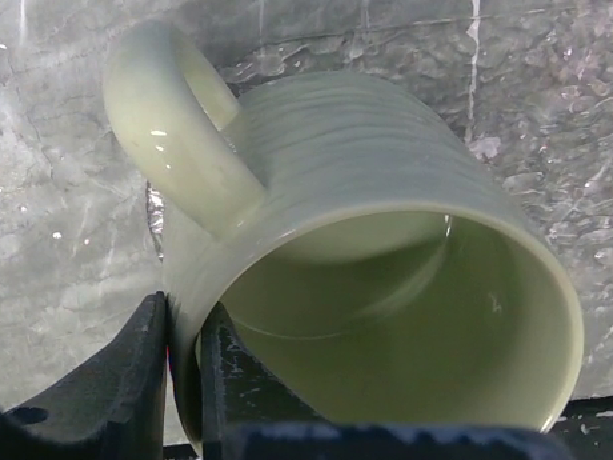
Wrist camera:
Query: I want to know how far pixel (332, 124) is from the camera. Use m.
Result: About 0.137 m.
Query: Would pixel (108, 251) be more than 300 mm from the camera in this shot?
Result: Nope.
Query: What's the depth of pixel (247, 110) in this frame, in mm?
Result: About 155 mm.
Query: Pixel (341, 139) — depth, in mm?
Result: About 132 mm.
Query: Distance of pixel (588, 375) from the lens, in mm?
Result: About 277 mm.
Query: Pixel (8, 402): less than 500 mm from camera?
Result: Yep.
